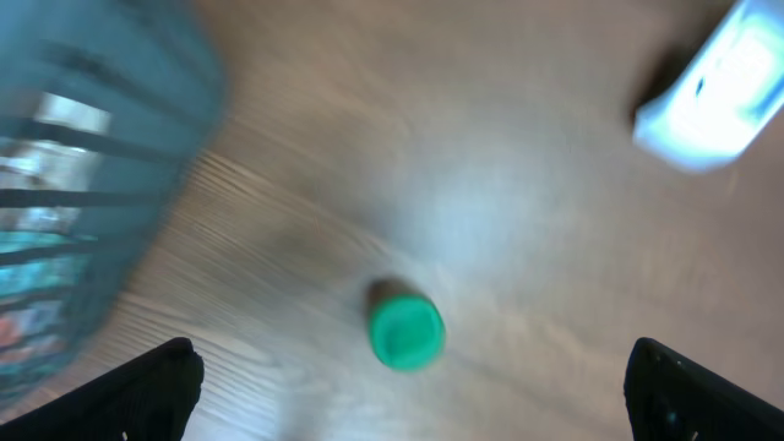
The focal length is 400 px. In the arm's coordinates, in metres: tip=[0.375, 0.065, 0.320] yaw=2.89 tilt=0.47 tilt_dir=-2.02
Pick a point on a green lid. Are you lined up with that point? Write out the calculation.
Green lid: pixel (407, 324)
Spot straight below the gripper: (360, 255)
Error right in the picture ≈ 0.039 m
Error up in the picture ≈ -0.053 m
Picture right, in the arm's axes = (cos(yaw), sin(yaw)) = (cos(2.89), sin(2.89)) = (-0.969, 0.249)
Picture up, in the arm's axes = (-sin(yaw), cos(yaw)) = (-0.249, -0.969)
Move = error right × picture right + error up × picture up = 0.039 × (-0.969, 0.249) + (-0.053) × (-0.249, -0.969) = (-0.025, 0.061) m
New position = tip + move = (0.375, 0.065) + (-0.025, 0.061) = (0.350, 0.126) m
Distance to move = √((-0.025)² + 0.061²) = 0.066 m
Lined up (within 0.02 m)? 0.066 ≥ 0.02, so no
